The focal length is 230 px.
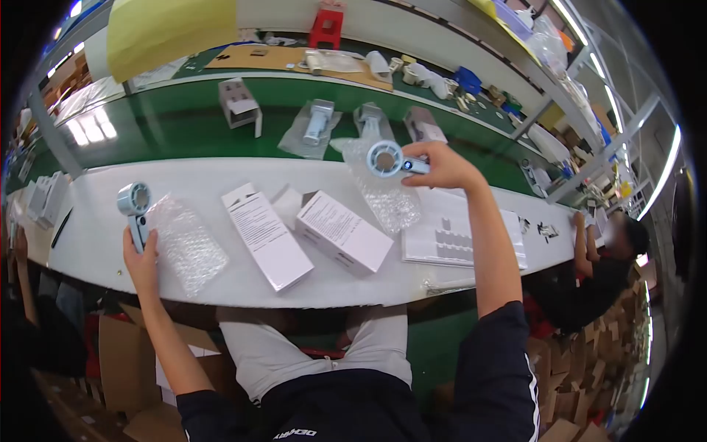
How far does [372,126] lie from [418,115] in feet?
0.62

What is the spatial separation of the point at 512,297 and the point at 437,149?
10.68 inches

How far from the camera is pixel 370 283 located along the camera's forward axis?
0.42 meters

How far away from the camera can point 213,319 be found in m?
0.58

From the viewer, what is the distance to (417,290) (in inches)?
17.63

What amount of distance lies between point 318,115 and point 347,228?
1.157ft

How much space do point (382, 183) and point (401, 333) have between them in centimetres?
50.0

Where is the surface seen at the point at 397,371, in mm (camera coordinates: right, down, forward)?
(136, 386, 495)

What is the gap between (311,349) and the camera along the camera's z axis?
893mm

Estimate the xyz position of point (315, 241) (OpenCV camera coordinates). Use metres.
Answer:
(-0.055, 0.030, 0.403)

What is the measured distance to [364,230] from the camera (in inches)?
15.16

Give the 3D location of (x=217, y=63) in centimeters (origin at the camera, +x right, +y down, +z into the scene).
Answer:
(-54.2, -67.8, 65.1)

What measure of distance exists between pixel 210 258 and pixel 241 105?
38.2 centimetres

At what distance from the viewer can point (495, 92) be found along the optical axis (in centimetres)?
363.1

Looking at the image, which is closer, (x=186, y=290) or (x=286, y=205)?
(x=186, y=290)

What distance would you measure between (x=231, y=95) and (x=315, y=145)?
0.939ft

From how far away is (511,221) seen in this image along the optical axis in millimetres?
632

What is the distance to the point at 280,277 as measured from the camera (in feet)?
1.03

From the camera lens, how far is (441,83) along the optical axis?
888mm
